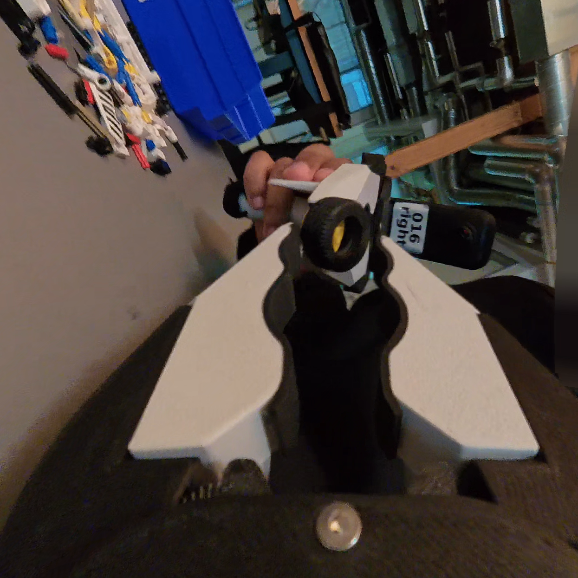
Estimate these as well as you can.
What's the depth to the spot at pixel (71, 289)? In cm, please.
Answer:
15.0 centimetres.
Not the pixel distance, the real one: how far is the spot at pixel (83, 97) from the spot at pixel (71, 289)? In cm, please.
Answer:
12.4 centimetres.
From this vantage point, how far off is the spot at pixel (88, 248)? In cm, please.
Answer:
17.0 centimetres.
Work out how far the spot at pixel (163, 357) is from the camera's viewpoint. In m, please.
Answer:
0.086 metres.
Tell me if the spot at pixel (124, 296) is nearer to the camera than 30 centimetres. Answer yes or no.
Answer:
Yes.
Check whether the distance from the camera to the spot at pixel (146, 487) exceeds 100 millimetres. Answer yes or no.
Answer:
No.
